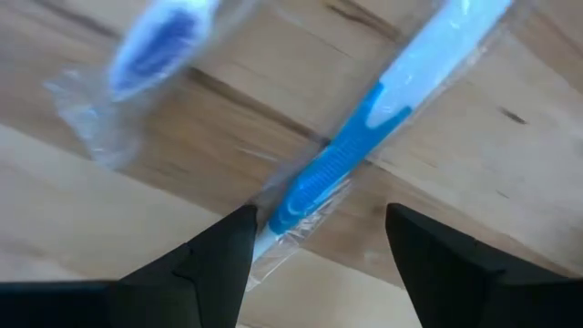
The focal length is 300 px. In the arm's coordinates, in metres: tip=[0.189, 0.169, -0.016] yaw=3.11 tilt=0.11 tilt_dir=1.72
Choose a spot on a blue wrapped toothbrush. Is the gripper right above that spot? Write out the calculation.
Blue wrapped toothbrush: pixel (342, 156)
Going straight down, the gripper lands at: (327, 214)
Error right in the picture ~ 0.003 m
Error up in the picture ~ 0.026 m
Picture right, in the arm's axes = (cos(yaw), sin(yaw)) = (cos(3.11), sin(3.11)) = (-1.000, 0.032)
Picture up, in the arm's axes = (-sin(yaw), cos(yaw)) = (-0.032, -1.000)
Move = error right * picture right + error up * picture up = 0.003 * (-1.000, 0.032) + 0.026 * (-0.032, -1.000) = (-0.004, -0.026) m
Goal = tip + move = (0.189, 0.169) + (-0.004, -0.026) = (0.185, 0.143) m
Length of the move = sqrt((-0.004)**2 + (-0.026)**2) = 0.026 m
Lined up (within 0.02 m)? 0.026 >= 0.02, so no
